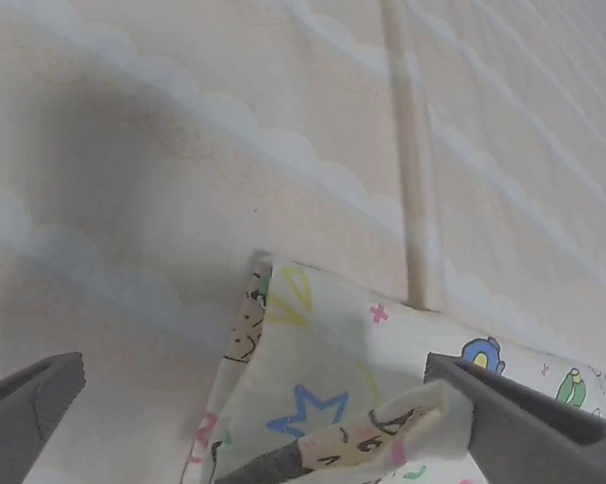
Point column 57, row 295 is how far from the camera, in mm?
105 mm
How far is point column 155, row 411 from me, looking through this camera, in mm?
116 mm
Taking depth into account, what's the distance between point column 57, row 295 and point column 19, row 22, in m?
0.109 m
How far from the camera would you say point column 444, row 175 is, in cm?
19.2 cm
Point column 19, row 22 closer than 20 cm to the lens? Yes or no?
Yes
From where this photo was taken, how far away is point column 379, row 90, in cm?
17.7 cm
